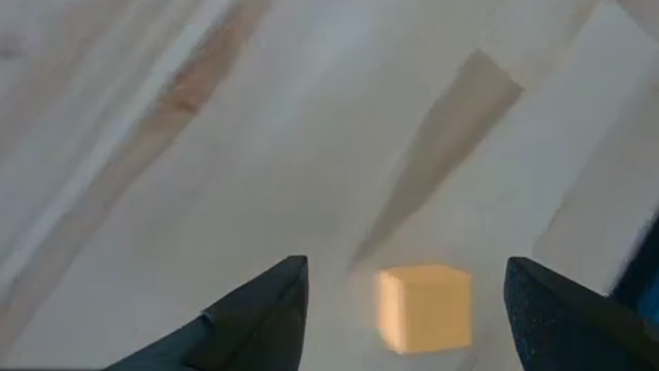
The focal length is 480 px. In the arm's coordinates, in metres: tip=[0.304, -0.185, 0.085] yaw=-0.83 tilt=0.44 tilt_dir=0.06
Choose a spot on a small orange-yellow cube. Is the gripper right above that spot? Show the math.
Small orange-yellow cube: at (423, 307)
Spot straight below the gripper: (332, 241)
Offset right in the image ≈ 0.029 m
Offset up in the image ≈ -0.023 m
Image right, in the arm's axes = (cos(yaw), sin(yaw)) = (cos(-0.83), sin(-0.83)) = (0.675, -0.738)
Image up, in the arm's axes = (-sin(yaw), cos(yaw)) = (0.738, 0.675)
Move = offset right * image right + offset up * image up = 0.029 * (0.675, -0.738) + (-0.023) * (0.738, 0.675) = (0.003, -0.037) m
Target = tip + move = (0.304, -0.185) + (0.003, -0.037) = (0.307, -0.222) m
Distance to move = sqrt(0.003^2 + (-0.037)^2) = 0.037 m
Lined up (within 0.02 m)? 0.037 >= 0.02, so no
